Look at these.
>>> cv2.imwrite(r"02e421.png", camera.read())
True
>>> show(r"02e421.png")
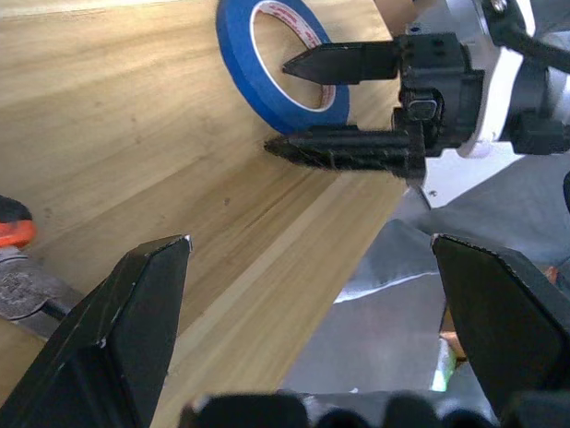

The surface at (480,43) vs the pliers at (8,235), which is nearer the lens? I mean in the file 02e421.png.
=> pliers at (8,235)
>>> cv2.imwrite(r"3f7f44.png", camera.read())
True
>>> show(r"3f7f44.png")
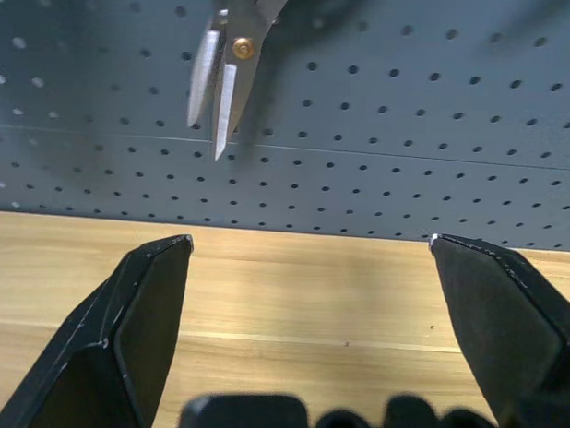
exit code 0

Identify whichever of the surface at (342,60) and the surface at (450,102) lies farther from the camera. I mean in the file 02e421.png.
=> surface at (342,60)
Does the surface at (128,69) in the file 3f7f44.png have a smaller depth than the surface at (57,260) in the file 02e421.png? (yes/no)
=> No.
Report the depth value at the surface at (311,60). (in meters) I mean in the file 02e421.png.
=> 0.235
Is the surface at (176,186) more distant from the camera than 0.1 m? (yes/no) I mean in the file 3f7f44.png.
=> Yes.
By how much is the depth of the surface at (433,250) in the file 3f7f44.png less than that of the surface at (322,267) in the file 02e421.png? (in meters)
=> 0.110
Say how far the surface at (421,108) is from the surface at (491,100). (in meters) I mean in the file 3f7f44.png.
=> 0.039
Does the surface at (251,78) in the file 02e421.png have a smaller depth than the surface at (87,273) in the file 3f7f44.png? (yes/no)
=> Yes.
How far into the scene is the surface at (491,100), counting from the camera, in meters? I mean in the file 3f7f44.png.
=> 0.208
